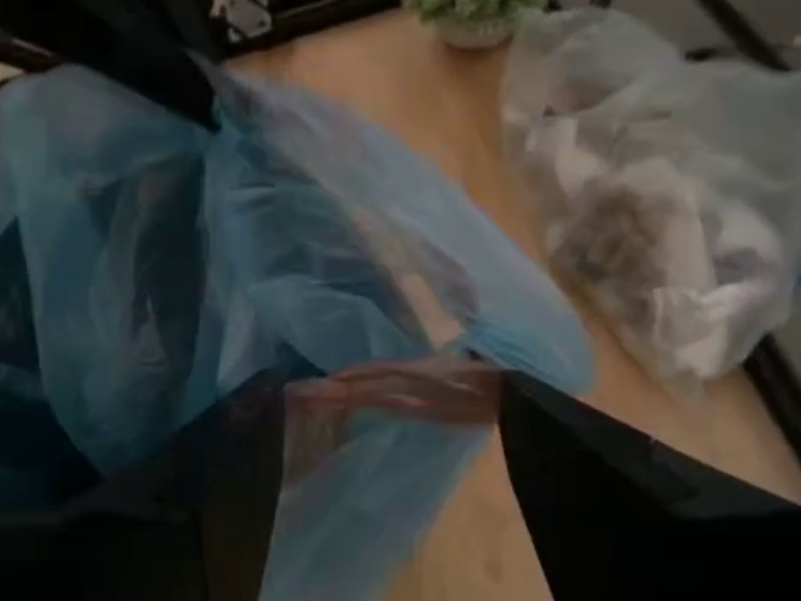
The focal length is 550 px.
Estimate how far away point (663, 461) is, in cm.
6.5
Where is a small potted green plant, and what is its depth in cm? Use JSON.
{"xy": [472, 12], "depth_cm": 48.7}
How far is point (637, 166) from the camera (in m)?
0.386
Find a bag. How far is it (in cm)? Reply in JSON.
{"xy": [702, 173], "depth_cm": 37.6}
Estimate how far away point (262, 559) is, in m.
0.086
